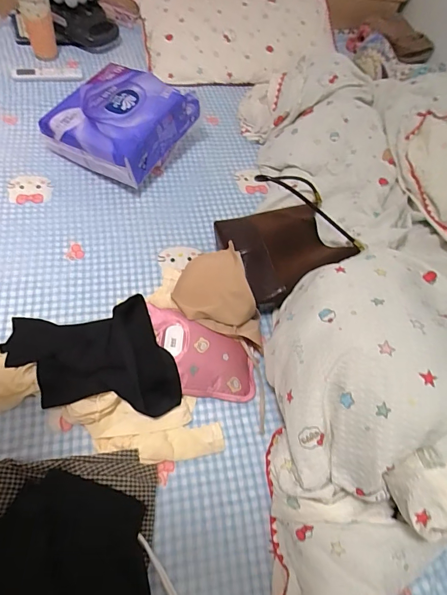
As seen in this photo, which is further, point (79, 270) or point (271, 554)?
point (79, 270)

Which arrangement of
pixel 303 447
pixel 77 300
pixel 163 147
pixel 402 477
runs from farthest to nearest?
1. pixel 163 147
2. pixel 77 300
3. pixel 303 447
4. pixel 402 477

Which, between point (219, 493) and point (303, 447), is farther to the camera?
point (219, 493)

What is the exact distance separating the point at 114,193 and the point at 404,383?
29.82 inches

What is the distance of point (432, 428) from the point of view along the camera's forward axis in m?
0.456

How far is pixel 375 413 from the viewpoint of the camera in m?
0.479

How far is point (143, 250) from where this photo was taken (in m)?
0.849

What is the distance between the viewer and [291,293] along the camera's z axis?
0.736m

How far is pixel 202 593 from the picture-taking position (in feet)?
1.800

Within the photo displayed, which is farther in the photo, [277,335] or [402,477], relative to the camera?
[277,335]

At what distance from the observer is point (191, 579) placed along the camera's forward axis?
55.4 cm

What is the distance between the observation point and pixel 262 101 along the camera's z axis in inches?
40.86

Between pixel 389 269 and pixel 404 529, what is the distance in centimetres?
39.3

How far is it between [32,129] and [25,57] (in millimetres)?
315

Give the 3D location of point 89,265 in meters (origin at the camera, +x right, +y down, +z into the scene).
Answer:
(-0.291, -0.069, 0.806)

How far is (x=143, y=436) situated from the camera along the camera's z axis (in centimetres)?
62.9

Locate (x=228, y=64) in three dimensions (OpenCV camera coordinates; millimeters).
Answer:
(17, -726, 1159)

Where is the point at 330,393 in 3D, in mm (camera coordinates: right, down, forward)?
(154, 138, 533)

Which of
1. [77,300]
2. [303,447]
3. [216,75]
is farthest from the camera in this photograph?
[216,75]

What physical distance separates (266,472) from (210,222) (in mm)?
572

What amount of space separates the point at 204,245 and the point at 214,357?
306mm

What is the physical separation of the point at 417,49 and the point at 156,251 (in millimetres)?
1277

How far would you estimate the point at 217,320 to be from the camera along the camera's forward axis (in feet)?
2.366
